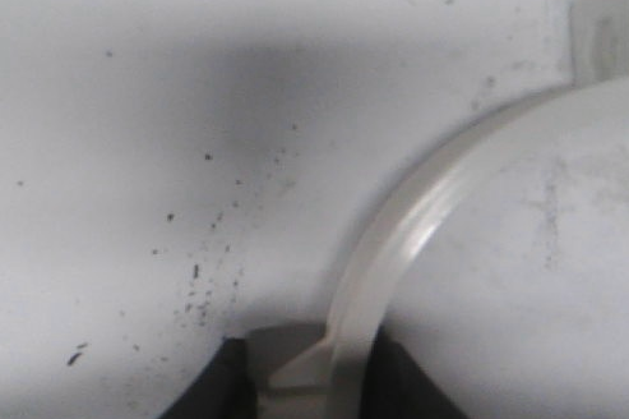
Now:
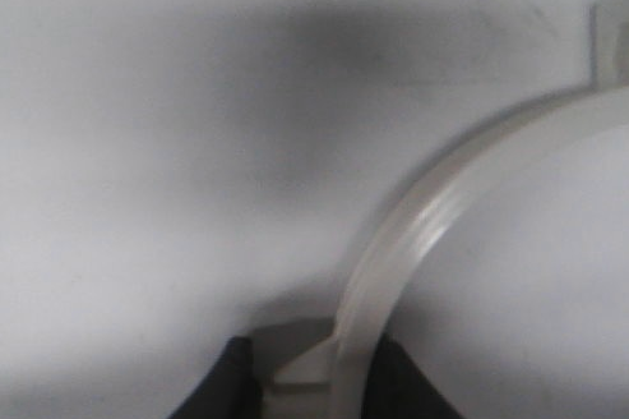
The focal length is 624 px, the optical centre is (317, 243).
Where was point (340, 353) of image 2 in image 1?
moved
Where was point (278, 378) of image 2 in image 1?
moved
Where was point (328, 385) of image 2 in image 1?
moved
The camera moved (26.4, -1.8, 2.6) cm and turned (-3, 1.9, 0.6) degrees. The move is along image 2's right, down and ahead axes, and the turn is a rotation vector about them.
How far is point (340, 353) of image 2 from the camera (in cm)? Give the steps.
Same point in image 1: it moved, so can't triangulate
Depth: about 11.5 cm
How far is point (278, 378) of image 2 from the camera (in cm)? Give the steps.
Same point in image 1: it moved, so can't triangulate
Depth: about 11.9 cm
